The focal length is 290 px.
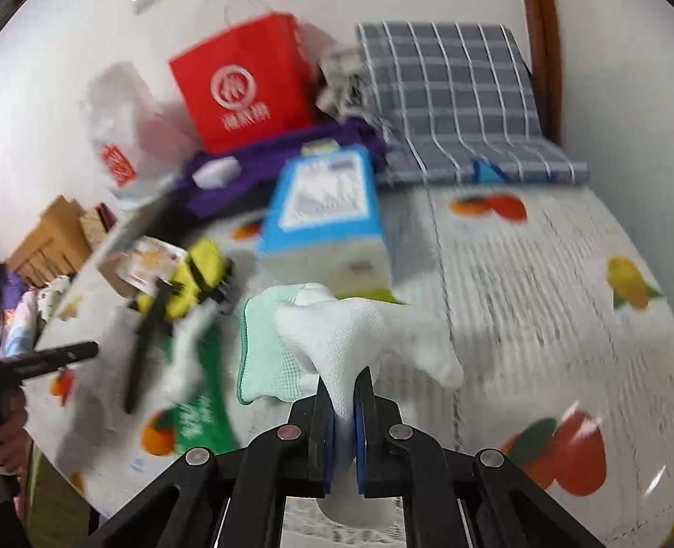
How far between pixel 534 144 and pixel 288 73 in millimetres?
407

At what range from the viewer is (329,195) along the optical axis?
229 mm

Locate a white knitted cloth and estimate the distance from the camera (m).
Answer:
[363,342], 0.118 m

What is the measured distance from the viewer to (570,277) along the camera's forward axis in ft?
0.614

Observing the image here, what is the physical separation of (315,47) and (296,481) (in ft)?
2.170

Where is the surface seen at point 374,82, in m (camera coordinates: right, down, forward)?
(0.052, -0.280, 0.361)

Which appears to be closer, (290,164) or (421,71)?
(290,164)

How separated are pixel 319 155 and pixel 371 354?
24.2 centimetres

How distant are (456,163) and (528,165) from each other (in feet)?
0.295

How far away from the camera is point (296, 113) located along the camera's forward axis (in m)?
0.473

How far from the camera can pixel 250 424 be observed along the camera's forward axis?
0.551 feet

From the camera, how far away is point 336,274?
0.697 feet

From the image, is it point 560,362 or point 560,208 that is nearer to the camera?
point 560,362

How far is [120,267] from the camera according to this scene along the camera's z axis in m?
0.278

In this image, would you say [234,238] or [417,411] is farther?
[234,238]

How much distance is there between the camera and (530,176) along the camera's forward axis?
279 mm

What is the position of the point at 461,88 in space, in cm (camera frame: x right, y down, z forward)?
(18.3, -28.5, 35.1)

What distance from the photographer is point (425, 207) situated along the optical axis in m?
0.288
